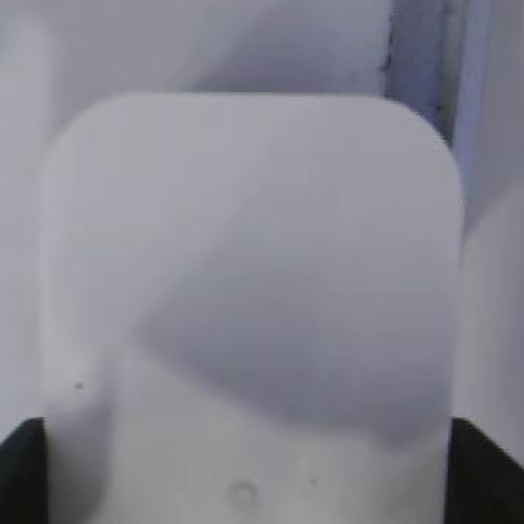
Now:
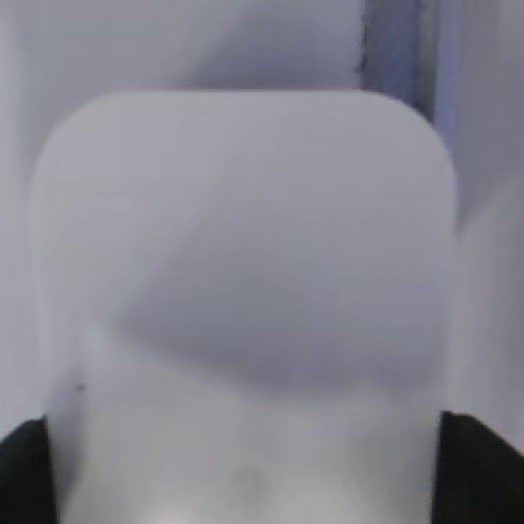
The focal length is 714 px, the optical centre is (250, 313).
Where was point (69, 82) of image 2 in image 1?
[94, 71]
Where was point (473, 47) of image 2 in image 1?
[496, 52]
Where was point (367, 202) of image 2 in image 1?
[396, 202]
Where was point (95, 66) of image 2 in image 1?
[121, 56]
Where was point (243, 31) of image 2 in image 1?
[269, 27]
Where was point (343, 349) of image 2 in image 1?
[366, 347]
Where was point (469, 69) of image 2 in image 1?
[491, 74]
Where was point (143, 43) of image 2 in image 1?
[170, 35]
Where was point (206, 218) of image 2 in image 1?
[236, 212]
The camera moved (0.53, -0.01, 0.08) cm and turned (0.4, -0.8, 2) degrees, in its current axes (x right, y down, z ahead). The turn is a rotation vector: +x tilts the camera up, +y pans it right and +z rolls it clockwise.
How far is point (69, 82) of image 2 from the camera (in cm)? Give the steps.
Match in image 1: (94, 71)
Lens distortion: small
Without the rotation = (94, 71) rotated by (-0.4, 0.8, -2) degrees = (97, 83)
Shift in x = 97 - 69 = 28 px
Pixels from centre = 97 - 250 = -153 px
Depth = (focal length · move right - pixels from centre · move ahead) / shift = (714 · 0.53 - (-153) · 0.08) / 28 = (378.42 - (-12.24)) / 28 = 390.66 / 28 = 14.0 cm
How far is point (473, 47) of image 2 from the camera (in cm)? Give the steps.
Match in image 1: (496, 52)
Lens distortion: small
Without the rotation = (496, 52) rotated by (-0.4, 0.8, -2) degrees = (497, 48)
Shift in x = 497 - 473 = 24 px
Pixels from centre = 497 - 250 = 247 px
Depth = (focal length · move right - pixels from centre · move ahead) / shift = (714 · 0.53 - 247 · 0.08) / 24 = (378.42 - 19.76) / 24 = 358.66 / 24 = 14.9 cm
